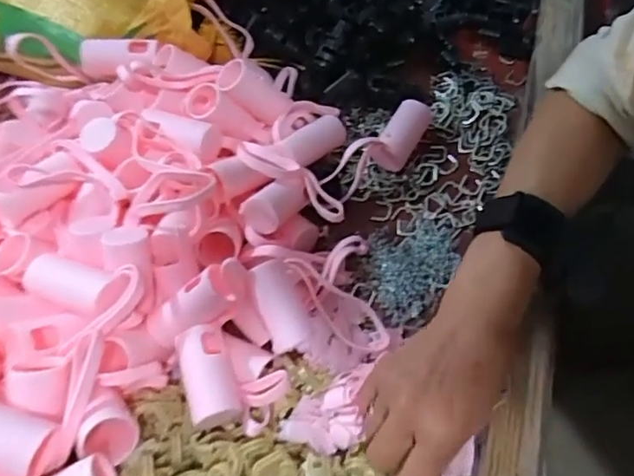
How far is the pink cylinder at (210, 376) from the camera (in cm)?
38.1
